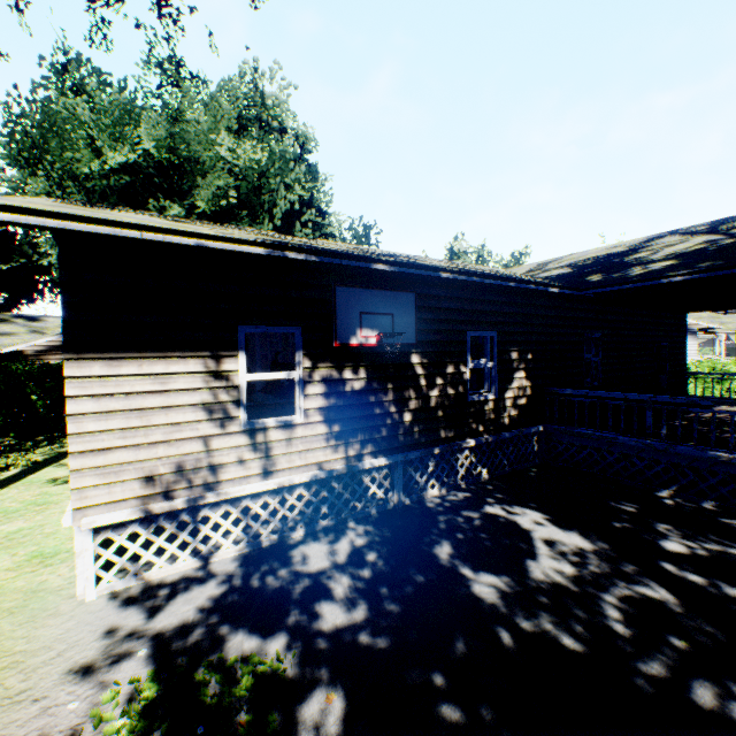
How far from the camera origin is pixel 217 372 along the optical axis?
18.0 ft

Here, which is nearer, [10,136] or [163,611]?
[163,611]

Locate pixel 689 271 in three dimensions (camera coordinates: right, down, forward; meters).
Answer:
(5.92, -1.77, 6.77)

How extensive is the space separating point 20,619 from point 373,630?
4234mm

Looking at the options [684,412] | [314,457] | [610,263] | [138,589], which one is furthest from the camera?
[684,412]

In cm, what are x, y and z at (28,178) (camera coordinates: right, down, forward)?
(-2189, -1218, 2370)

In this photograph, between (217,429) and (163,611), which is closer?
(163,611)

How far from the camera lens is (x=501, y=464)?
30.2ft

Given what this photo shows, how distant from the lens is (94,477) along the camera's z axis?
15.5 feet

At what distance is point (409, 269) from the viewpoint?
19.2ft

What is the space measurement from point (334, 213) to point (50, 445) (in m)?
24.1

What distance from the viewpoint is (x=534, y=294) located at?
9.33 metres

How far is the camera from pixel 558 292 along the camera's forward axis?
8188mm

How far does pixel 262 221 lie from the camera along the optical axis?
86.6ft

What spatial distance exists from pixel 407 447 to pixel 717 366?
22.4m

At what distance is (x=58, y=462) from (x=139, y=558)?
7851 millimetres

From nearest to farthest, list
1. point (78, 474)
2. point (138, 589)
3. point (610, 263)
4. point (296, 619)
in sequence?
point (296, 619), point (78, 474), point (138, 589), point (610, 263)

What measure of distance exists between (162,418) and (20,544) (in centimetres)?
392

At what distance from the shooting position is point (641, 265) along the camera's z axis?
8594 millimetres

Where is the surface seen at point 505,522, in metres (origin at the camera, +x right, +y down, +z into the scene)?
(2.48, 2.79, 6.64)

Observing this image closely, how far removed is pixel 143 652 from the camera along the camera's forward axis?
3781 mm

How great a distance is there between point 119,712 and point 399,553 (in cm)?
363

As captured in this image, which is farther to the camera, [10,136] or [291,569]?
[10,136]
